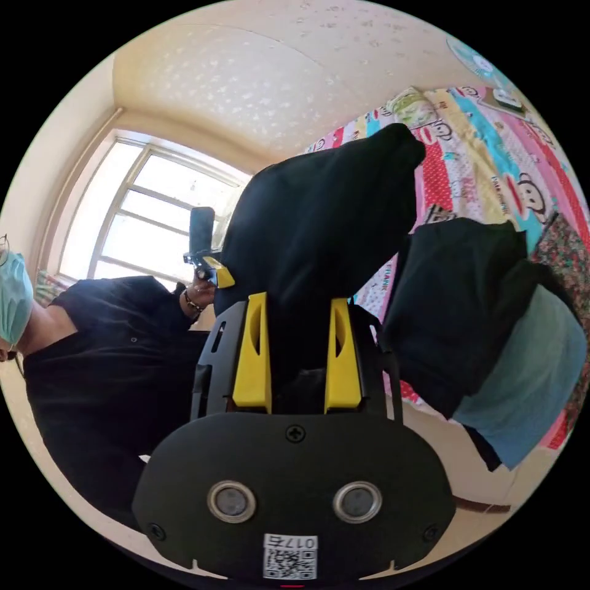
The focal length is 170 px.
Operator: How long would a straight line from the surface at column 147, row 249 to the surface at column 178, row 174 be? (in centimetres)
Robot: approx 106.8 centimetres
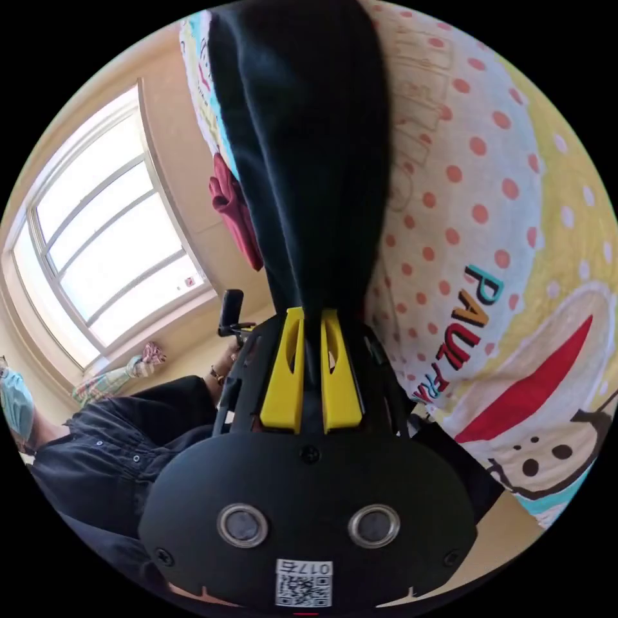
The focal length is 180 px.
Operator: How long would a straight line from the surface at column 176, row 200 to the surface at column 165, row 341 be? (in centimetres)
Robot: approx 130.6 centimetres
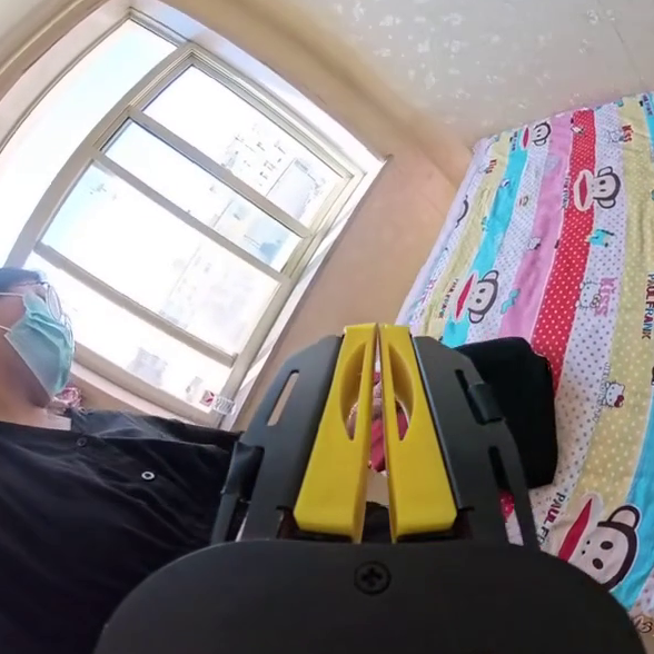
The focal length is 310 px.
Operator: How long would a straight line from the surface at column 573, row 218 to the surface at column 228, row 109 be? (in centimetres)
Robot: approx 207.9 centimetres
